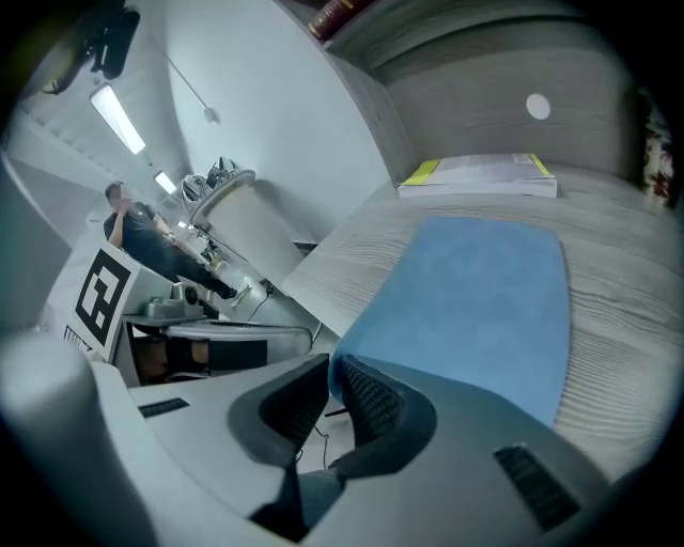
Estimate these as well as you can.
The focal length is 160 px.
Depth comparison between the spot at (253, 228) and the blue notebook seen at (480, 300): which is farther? The spot at (253, 228), I'd say.
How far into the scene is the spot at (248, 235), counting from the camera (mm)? It's 765 millimeters away.
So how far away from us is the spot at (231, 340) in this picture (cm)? Somewhere near 8.9 centimeters.
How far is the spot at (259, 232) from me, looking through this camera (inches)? I'd estimate 31.2 inches.
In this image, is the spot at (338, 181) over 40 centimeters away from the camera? Yes.
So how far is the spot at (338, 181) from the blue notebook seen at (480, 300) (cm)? Around 65.0 centimeters.
